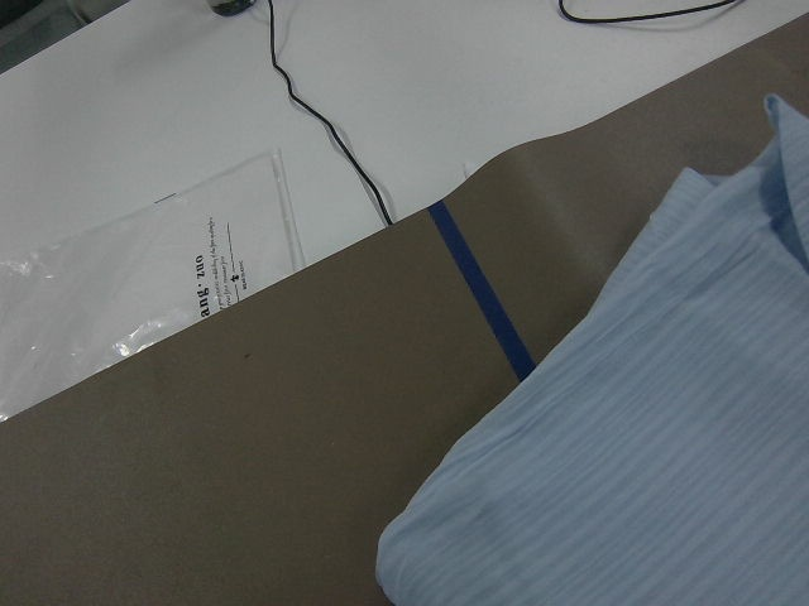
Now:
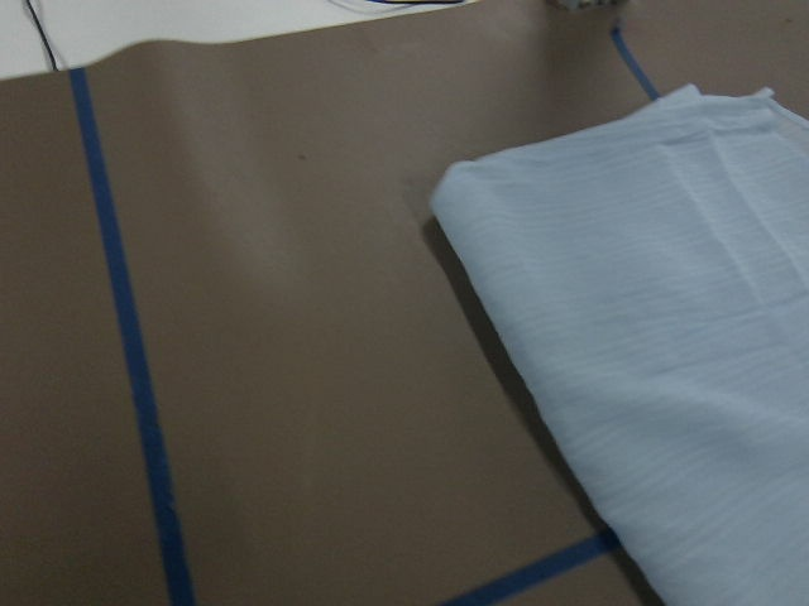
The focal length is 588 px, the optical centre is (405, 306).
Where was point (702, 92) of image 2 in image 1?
out of view
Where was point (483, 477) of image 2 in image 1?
out of view
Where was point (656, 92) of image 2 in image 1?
out of view
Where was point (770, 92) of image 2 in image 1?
out of view
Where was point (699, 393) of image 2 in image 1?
out of view
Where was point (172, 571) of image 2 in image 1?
out of view
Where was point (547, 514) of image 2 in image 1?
out of view
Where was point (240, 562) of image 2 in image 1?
out of view
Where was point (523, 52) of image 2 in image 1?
out of view
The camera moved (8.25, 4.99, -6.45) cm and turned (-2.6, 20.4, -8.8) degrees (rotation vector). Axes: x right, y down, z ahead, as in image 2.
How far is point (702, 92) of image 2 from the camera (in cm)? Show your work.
Match in image 1: out of view, so can't triangulate
Depth ≈ 44.3 cm
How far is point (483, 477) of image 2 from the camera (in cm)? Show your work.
Match in image 1: out of view, so can't triangulate
Depth ≈ 30.1 cm
